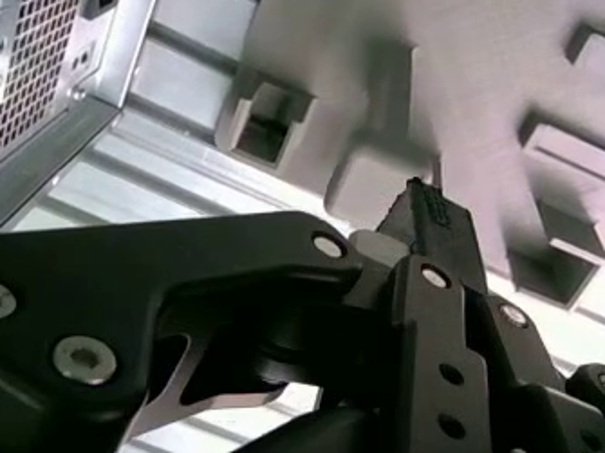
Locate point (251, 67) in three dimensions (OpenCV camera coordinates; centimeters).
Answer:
(-2.4, -7.8, 36.3)

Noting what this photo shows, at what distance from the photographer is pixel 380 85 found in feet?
1.07

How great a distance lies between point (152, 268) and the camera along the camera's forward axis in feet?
0.31

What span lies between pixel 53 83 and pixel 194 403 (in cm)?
24.3

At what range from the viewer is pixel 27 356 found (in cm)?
7.4

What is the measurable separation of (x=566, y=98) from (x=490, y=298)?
25.2cm

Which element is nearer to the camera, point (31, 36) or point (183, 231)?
point (183, 231)

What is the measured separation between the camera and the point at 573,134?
1.140 feet

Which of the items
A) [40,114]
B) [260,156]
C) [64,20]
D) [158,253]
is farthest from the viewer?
[260,156]

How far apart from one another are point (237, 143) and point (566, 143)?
0.16 m

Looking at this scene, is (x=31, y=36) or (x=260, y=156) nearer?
(x=31, y=36)

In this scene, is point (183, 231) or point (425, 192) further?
point (425, 192)

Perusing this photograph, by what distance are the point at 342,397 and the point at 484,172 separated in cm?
28.1

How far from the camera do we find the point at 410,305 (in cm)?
10.5

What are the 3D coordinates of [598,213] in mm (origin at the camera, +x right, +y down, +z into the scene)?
(160, -7, 373)

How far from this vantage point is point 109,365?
0.251 ft

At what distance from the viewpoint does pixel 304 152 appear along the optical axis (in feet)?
1.24

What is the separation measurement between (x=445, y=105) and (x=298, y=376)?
27.0 cm

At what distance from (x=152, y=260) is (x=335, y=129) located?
28.2 centimetres

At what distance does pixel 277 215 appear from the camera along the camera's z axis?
0.392 feet

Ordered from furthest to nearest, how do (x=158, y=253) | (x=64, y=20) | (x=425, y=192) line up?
(x=64, y=20) → (x=425, y=192) → (x=158, y=253)

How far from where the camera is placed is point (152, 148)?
1.304 ft

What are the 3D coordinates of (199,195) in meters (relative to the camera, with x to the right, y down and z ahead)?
(-0.056, -0.016, 0.407)
